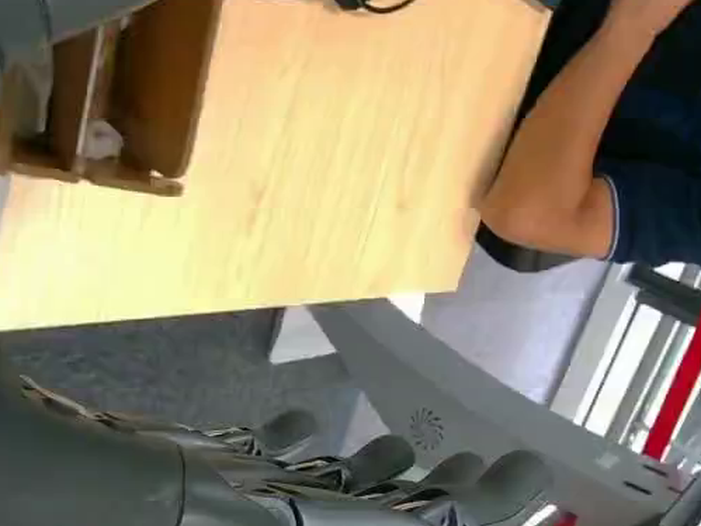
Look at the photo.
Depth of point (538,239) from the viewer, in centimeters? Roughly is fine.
63 cm
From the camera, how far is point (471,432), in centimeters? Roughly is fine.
124 cm
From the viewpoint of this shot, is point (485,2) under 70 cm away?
Yep
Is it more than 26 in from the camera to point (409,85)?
Nope
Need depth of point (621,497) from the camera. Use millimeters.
1015 mm
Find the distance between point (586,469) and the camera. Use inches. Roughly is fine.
43 in
